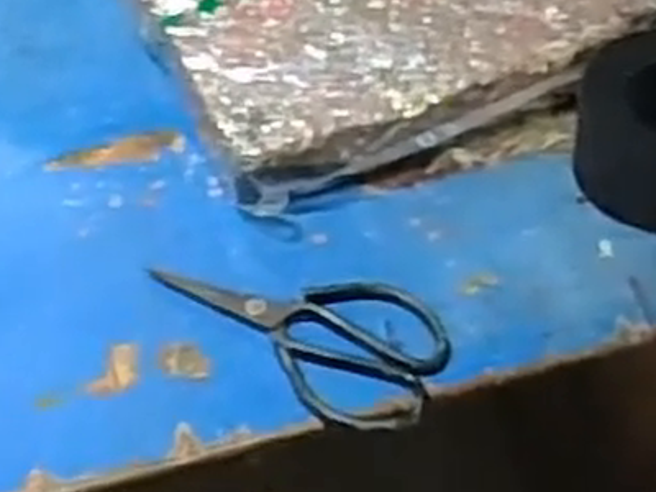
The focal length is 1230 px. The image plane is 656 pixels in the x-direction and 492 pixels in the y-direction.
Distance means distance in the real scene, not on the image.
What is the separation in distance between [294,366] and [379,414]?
5.9cm

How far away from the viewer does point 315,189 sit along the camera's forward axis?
812 millimetres

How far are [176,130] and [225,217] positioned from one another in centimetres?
8.4

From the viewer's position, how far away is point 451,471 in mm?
1270

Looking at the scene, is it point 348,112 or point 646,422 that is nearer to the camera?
point 348,112

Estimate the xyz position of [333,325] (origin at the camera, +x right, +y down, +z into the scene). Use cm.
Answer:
(0.3, 4.9, 76.8)

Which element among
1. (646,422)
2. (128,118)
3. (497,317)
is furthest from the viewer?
(646,422)

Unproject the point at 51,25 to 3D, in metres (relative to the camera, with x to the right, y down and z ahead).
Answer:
(-0.213, -0.171, 0.927)

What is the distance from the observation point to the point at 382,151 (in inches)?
32.39

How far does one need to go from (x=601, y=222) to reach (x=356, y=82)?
0.606ft

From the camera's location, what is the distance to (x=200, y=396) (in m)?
0.739

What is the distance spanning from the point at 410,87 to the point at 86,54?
25.6cm

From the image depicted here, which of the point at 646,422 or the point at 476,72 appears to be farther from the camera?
the point at 646,422

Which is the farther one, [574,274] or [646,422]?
[646,422]

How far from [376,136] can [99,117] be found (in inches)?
8.15

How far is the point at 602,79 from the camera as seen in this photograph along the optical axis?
0.800 m

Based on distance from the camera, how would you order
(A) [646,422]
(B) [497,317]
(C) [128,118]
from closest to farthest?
(B) [497,317], (C) [128,118], (A) [646,422]

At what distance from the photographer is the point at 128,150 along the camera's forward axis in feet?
2.812

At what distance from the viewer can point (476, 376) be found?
29.61 inches

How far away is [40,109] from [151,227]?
142 mm

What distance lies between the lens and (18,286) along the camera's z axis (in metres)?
0.777

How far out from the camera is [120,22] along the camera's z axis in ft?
3.038

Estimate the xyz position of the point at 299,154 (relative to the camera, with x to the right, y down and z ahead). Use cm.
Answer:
(-1.9, -5.9, 79.9)
